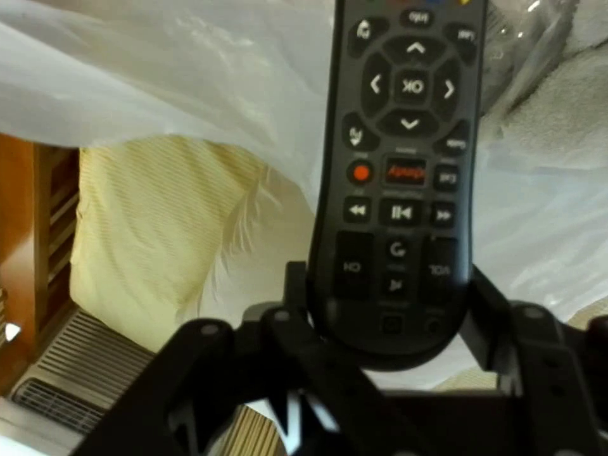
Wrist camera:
The camera sees the bag near (579, 221) at a depth of 29.9 centimetres.
Of the remote near (401, 189) and the surface at (109, 275), the more distant from the viewpoint is the surface at (109, 275).
From the viewpoint of this photo, the surface at (49, 424) is 97.5 centimetres away.
Of the surface at (510, 379) and the surface at (56, 251), the lower depth value goes to the surface at (510, 379).
The distance separating the remote near (401, 189) and the bag near (579, 221) is roughly 21.9 centimetres.
